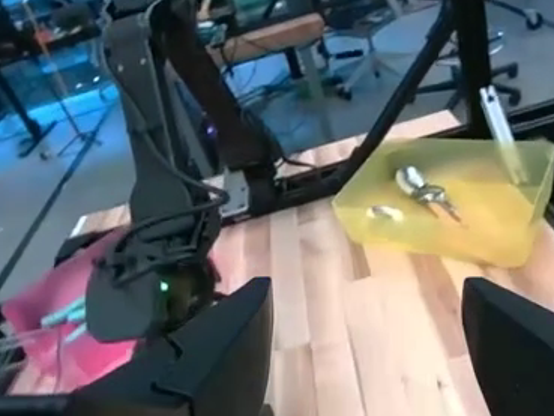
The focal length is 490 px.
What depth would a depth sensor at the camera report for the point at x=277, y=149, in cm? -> Roughly 78 centimeters
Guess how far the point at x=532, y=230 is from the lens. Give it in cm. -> Roughly 52 centimeters
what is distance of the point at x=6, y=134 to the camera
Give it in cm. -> Roughly 483 centimeters
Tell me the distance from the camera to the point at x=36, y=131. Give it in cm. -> Roughly 456 centimeters
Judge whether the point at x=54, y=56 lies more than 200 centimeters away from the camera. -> Yes
